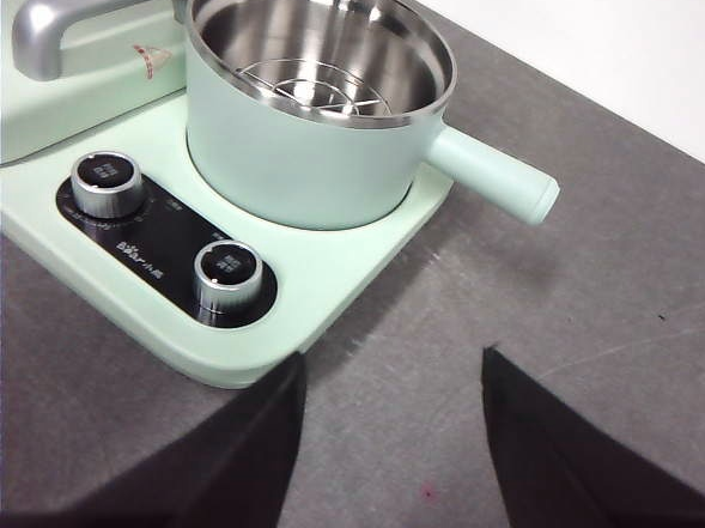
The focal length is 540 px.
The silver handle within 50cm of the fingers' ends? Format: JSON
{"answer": true}

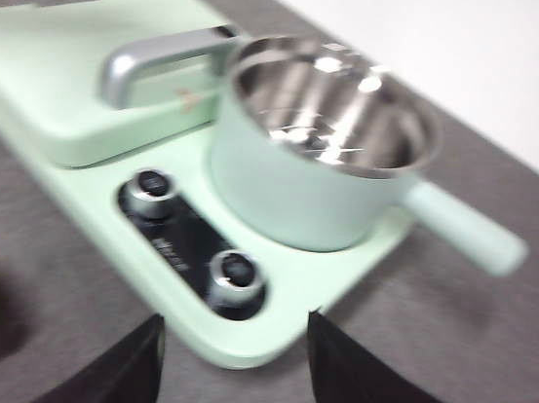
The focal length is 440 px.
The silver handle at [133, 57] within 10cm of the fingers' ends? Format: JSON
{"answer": false}

